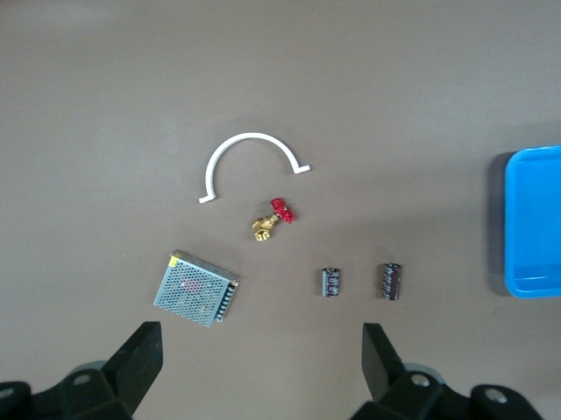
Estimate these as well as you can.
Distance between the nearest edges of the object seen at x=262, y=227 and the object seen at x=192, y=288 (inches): 3.2
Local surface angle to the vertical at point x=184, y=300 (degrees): 83
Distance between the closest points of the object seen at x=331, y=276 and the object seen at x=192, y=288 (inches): 6.0
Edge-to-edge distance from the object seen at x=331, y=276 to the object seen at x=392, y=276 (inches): 3.1
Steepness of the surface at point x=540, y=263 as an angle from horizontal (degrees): 0
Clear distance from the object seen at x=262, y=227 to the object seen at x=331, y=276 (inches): 4.2
